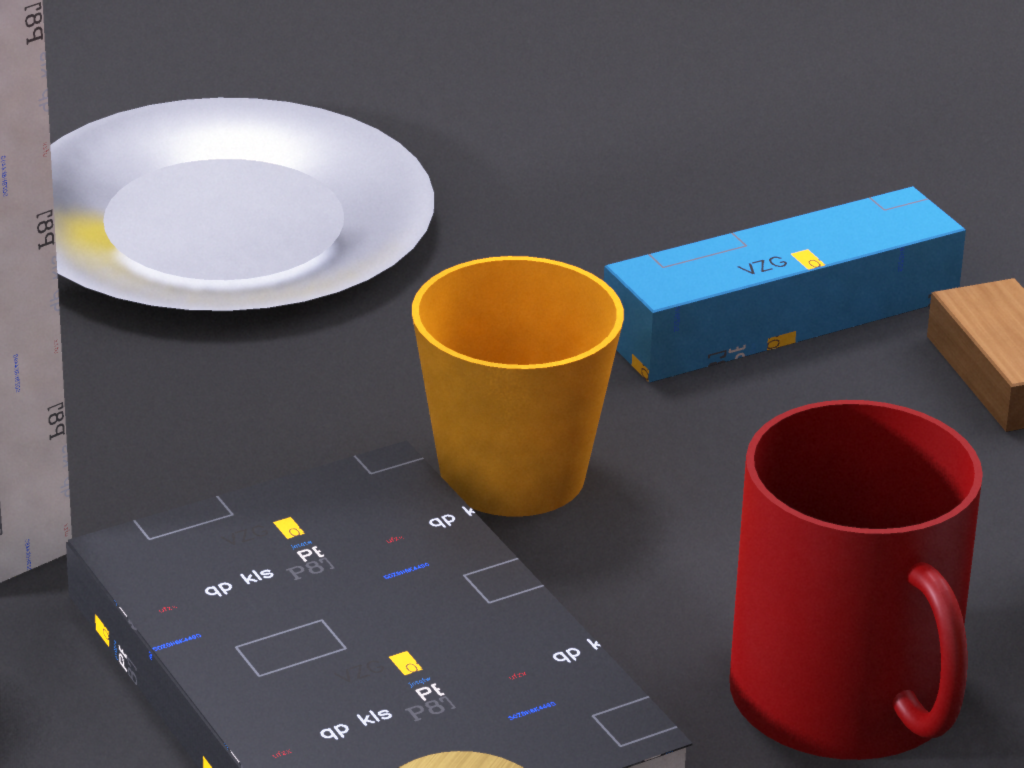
<question>what is distance of the cup near [515, 411] to the camera
No need to be exact.</question>
<answer>5 ft.</answer>
<question>i need the depth for the plate near [233, 203]
No need to be exact.</question>
<answer>6 ft.</answer>
<question>How far away from the viewer does the box near [784, 282] sit? No need to be exact.</question>
<answer>5 ft.</answer>
<question>What distance is the mug near [851, 597] from the camera at? No need to be exact.</question>
<answer>4 ft.</answer>
<question>Point [82, 302] is how far from the camera? No need to be exact.</question>
<answer>5 ft.</answer>
<question>Based on this photo, what's the distance between the box near [784, 282] and point [449, 729]? No need to be exact.</question>
<answer>1 ft.</answer>
<question>Tell me whether point [449, 729] is closer to the camera than point [211, 52]. True or false?</question>
<answer>True.</answer>
